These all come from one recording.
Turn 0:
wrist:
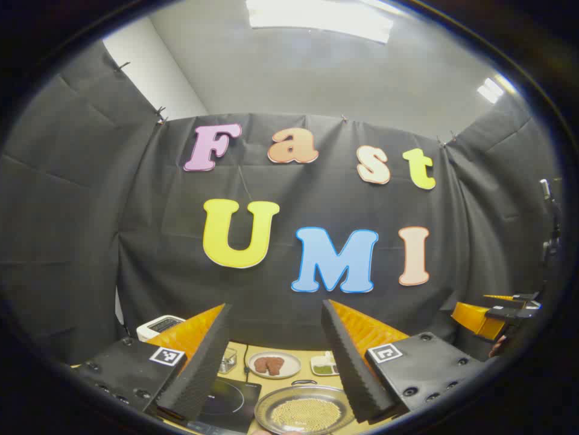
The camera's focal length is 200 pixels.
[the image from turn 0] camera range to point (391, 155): 93.4 centimeters
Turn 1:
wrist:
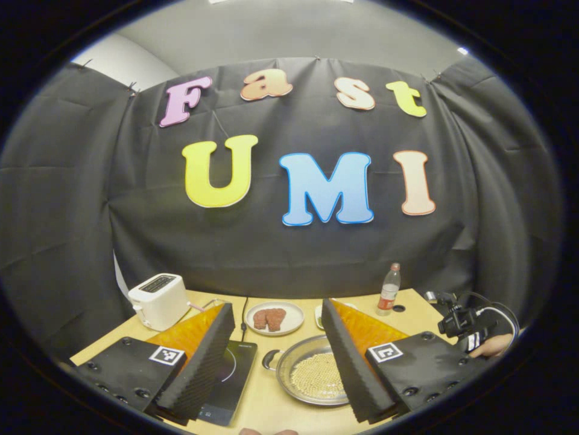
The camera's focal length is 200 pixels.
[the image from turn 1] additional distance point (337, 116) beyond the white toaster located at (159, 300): 22.9 centimeters
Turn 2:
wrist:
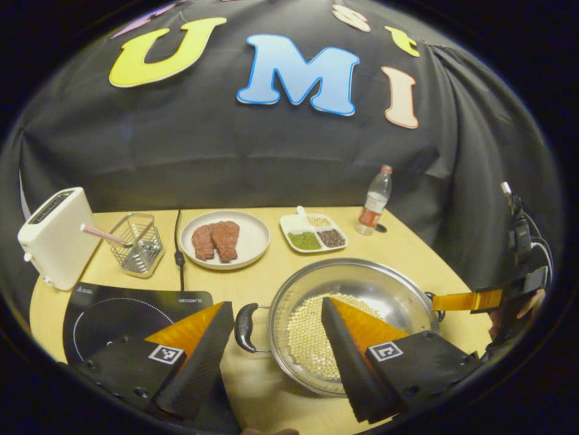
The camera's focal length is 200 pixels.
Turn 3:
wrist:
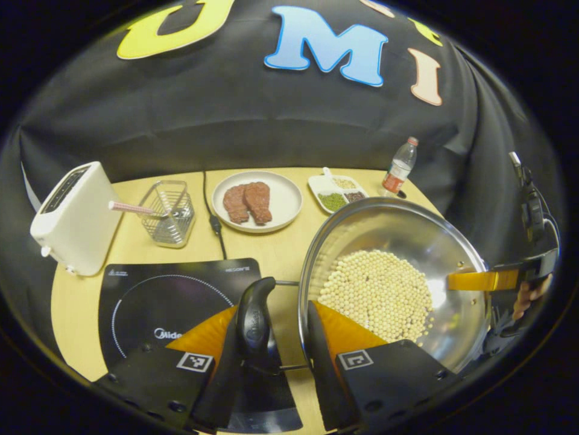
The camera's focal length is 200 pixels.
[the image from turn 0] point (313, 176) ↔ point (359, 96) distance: 177.7 centimeters
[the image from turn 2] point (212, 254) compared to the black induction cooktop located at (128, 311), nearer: the black induction cooktop located at (128, 311)
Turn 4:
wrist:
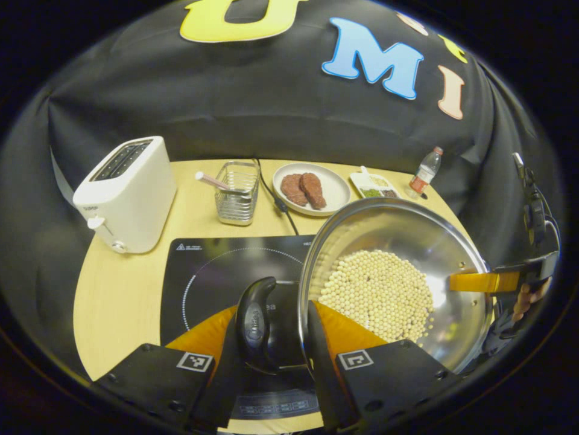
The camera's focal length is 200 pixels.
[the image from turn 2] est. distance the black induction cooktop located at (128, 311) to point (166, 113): 49.7 centimeters
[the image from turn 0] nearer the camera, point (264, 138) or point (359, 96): point (264, 138)
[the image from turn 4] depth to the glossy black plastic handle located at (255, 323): 10.2 centimeters
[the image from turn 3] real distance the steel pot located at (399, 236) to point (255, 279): 21.9 centimeters
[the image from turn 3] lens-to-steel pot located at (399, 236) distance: 23.7 centimeters
